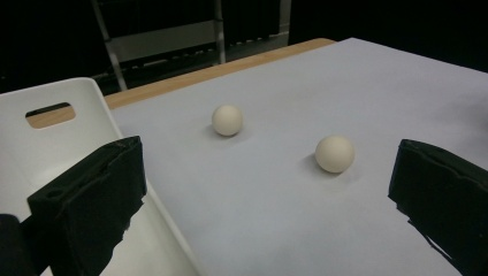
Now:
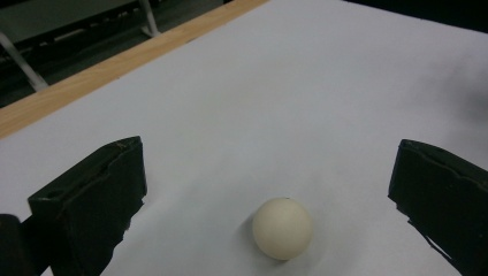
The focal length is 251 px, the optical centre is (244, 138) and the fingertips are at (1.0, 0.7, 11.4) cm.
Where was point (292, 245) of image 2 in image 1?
[341, 160]
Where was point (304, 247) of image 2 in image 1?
[348, 164]
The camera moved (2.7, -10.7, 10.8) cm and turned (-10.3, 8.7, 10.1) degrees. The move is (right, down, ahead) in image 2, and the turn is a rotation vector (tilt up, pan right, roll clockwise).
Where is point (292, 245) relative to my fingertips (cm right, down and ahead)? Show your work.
Same point in image 1: (341, 160)
Lens distortion: small
Corrected for the turn = (341, 160) rotated by (10.3, -8.7, -10.1) degrees = (298, 101)
Disparity in y = 101 − 245 = -144 px
Pixels from centre = 101 − 138 = -37 px
Depth = (focal length × move down − pixels from centre × move ahead) / disparity = (251 × (-10.7) − (-37) × 10.8) / (-144) = (-2685.7 − (-399.6)) / (-144) = -2286.1 / (-144) = 15.9 cm
Right of the camera = (x − centre x) × depth / focal length = (292 − 244) × 15.9 / 251 = 3.0 cm
Down from the camera = (y − centre y) × depth / focal length = (245 − 138) × 15.9 / 251 = 6.8 cm
From the fingertips = (right, down, depth) − fingertips = (3.0, 6.8, 15.9) − (1.0, 0.7, 11.4) = (2.0, 6.1, 4.5) cm
Between the fingers? no
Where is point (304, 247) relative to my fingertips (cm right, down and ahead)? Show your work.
Same point in image 1: (348, 164)
Lens distortion: small
Corrected for the turn = (348, 164) rotated by (10.3, -8.7, -10.1) degrees = (305, 104)
Disparity in y = 104 − 247 = -143 px
Pixels from centre = 104 − 138 = -34 px
Depth = (focal length × move down − pixels from centre × move ahead) / disparity = (251 × (-10.7) − (-34) × 10.8) / (-143) = (-2685.7 − (-367.2)) / (-143) = -2318.5 / (-143) = 16.2 cm
Right of the camera = (x − centre x) × depth / focal length = (304 − 244) × 16.2 / 251 = 3.9 cm
Down from the camera = (y − centre y) × depth / focal length = (247 − 138) × 16.2 / 251 = 7.0 cm
From the fingertips = (right, down, depth) − fingertips = (3.9, 7.0, 16.2) − (1.0, 0.7, 11.4) = (2.9, 6.3, 4.8) cm
Between the fingers? no
